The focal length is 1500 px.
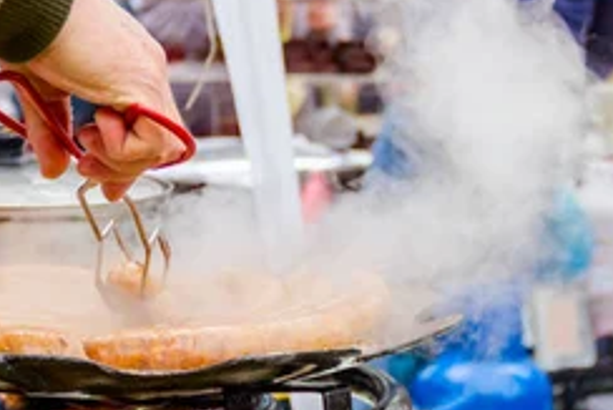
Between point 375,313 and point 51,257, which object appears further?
point 51,257

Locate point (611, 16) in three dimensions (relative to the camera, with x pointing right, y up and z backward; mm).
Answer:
(1183, 732, -5768)

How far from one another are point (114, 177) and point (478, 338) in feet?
9.77

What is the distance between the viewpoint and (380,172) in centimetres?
379

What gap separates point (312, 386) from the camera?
209 centimetres

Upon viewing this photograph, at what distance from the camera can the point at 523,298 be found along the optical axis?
522cm

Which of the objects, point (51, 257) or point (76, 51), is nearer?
point (76, 51)

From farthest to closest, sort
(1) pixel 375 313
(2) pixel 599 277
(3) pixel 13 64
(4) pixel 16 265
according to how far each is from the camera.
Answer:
(2) pixel 599 277 → (4) pixel 16 265 → (1) pixel 375 313 → (3) pixel 13 64

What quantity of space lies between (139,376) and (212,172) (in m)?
2.90

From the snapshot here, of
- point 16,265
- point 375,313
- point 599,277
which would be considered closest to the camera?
point 375,313

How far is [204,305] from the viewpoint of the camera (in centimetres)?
230

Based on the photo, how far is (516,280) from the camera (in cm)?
352

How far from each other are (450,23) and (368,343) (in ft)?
3.37

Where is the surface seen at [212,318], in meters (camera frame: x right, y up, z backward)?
(-0.14, -0.17, -2.21)

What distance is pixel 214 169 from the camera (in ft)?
15.6

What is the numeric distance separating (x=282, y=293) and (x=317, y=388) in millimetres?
266

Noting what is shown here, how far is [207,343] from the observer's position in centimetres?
193

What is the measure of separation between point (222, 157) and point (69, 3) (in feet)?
11.1

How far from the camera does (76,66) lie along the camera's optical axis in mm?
1704

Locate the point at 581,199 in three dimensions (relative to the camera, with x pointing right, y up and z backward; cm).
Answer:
(106, 2, -576)

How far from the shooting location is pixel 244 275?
239 cm

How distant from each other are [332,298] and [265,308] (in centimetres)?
13

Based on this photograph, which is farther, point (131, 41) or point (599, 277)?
point (599, 277)
